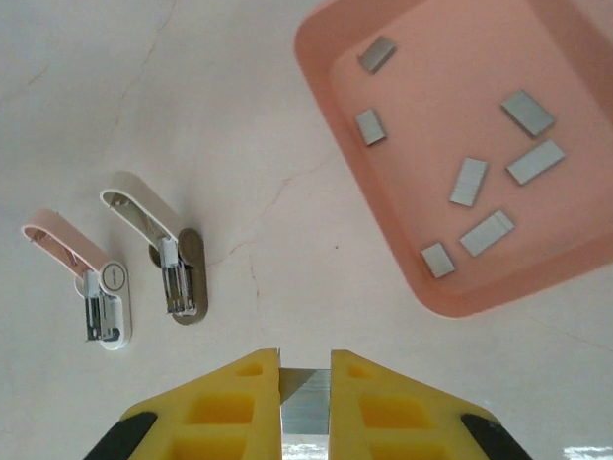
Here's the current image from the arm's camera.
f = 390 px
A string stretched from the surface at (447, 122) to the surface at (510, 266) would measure 0.09 m.
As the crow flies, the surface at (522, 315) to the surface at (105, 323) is 0.27 m.
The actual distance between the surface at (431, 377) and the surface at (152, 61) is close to 0.30 m.
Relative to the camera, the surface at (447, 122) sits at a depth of 0.22 m.
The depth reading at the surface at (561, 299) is 0.20 m.
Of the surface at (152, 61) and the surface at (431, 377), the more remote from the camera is the surface at (152, 61).
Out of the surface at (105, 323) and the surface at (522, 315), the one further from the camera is the surface at (105, 323).
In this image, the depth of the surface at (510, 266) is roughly 0.21 m.
